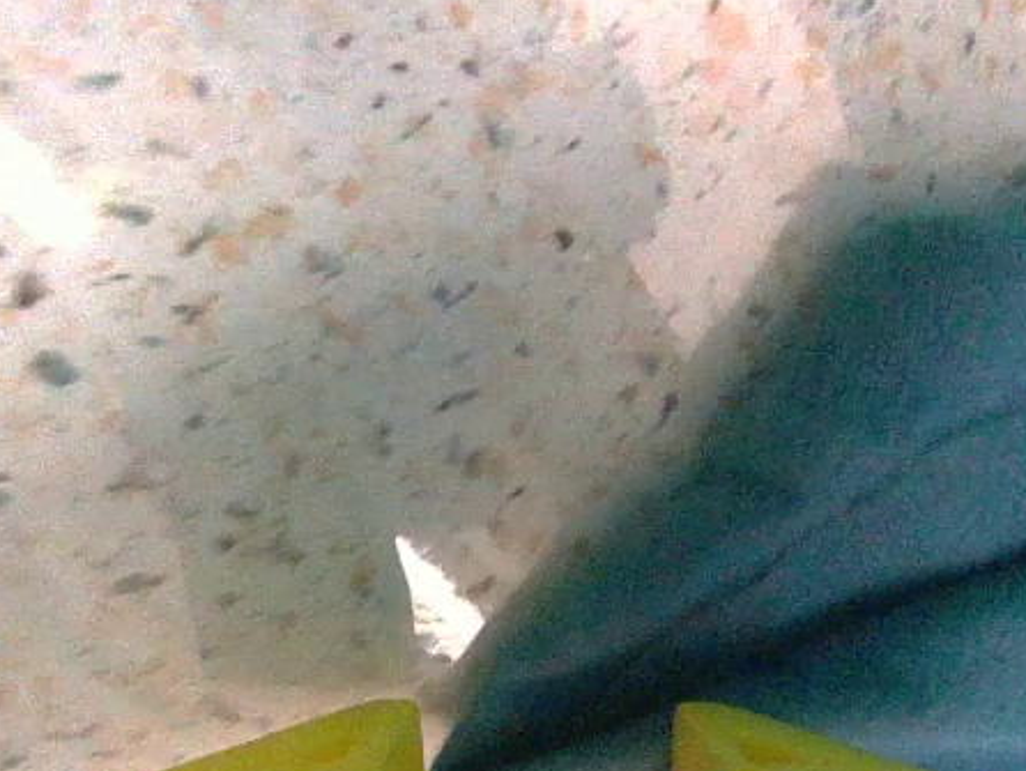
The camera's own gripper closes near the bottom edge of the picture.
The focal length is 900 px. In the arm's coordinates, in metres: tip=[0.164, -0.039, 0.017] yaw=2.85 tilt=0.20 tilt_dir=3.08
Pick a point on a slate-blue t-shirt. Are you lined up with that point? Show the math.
Slate-blue t-shirt: at (994, 466)
Going straight down, the gripper lands at: (537, 713)
Error right in the picture ≈ 0.048 m
Error up in the picture ≈ 0.027 m
Picture right, in the arm's axes = (cos(yaw), sin(yaw)) = (cos(2.85), sin(2.85)) = (-0.958, 0.287)
Picture up, in the arm's axes = (-sin(yaw), cos(yaw)) = (-0.287, -0.958)
Move = error right × picture right + error up × picture up = 0.048 × (-0.958, 0.287) + 0.027 × (-0.287, -0.958) = (-0.054, -0.012) m
Target = tip + move = (0.164, -0.039) + (-0.054, -0.012) = (0.110, -0.051) m
Length of the move = √((-0.054)² + (-0.012)²) = 0.055 m
Lined up (within 0.02 m)? 0.055 ≥ 0.02, so no
